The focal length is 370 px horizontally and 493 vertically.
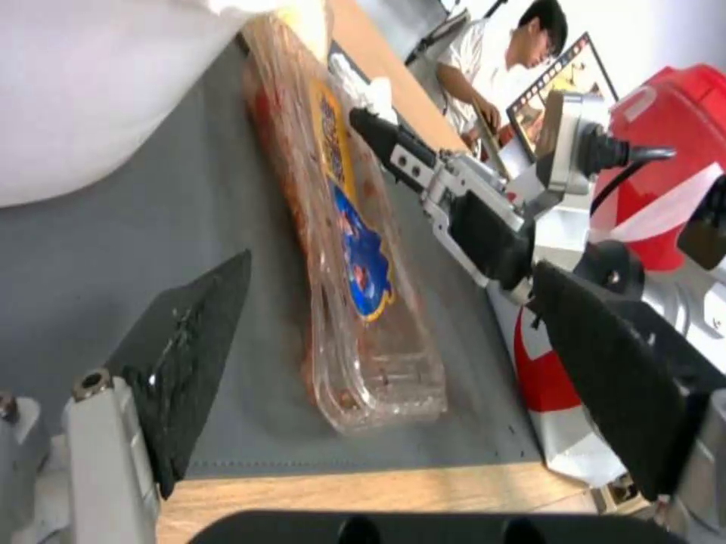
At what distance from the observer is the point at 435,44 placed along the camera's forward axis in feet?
6.704

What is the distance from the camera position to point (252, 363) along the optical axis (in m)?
0.165

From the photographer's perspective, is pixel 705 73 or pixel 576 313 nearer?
pixel 576 313

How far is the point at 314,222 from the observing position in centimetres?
17.7

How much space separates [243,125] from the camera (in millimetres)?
233

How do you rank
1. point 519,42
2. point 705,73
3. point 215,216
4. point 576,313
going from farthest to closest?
point 519,42
point 705,73
point 215,216
point 576,313

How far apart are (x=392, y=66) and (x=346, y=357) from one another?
1.976ft

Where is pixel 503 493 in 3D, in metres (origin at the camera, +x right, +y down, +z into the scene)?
(0.111, 0.130, 0.288)

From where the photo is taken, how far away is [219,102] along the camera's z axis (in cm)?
22.5

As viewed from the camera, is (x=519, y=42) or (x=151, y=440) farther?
(x=519, y=42)

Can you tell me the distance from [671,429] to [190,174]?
194mm

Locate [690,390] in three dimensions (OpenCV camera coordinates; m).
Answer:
(0.064, 0.017, 0.071)

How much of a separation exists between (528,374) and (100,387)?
44.2 centimetres

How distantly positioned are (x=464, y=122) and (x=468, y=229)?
1.894 meters

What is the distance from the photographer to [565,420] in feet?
1.302

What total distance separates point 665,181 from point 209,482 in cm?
39.8

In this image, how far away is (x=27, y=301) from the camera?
112 millimetres

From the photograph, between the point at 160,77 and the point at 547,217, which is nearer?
the point at 160,77

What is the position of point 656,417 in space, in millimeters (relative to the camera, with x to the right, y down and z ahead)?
(63, 23, 78)

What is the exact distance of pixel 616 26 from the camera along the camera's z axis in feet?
10.400

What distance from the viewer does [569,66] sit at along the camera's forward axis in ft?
4.808

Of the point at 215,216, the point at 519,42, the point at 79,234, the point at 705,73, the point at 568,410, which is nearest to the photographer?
the point at 79,234

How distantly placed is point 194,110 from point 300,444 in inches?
5.80
